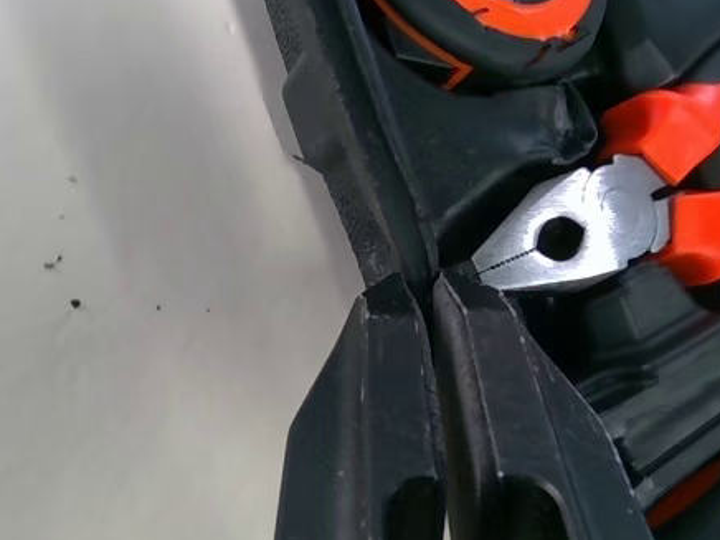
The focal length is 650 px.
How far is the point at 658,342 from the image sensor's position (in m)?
0.119

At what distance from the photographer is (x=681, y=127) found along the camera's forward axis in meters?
0.123

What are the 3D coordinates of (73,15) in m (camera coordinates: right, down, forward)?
(-0.051, -0.045, 0.116)

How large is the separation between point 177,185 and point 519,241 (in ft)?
0.202

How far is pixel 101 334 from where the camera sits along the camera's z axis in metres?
0.113

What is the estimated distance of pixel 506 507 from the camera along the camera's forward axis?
6.2cm

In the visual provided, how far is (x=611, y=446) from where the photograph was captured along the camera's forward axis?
67 mm

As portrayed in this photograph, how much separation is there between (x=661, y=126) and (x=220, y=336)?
9.0 cm

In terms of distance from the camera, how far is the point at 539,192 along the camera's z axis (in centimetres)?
11.2

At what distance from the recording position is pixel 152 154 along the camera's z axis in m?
0.119

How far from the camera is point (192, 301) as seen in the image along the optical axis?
119 mm

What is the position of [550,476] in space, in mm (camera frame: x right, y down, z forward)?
(18, 19, 61)

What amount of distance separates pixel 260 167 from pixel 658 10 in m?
0.083

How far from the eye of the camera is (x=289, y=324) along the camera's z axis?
0.126 meters

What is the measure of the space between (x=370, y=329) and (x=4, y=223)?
0.069 metres

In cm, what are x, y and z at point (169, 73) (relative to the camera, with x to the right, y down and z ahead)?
(-3.5, -3.6, 12.1)

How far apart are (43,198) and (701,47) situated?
12.8 cm

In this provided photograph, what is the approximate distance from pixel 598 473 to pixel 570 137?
0.244 ft
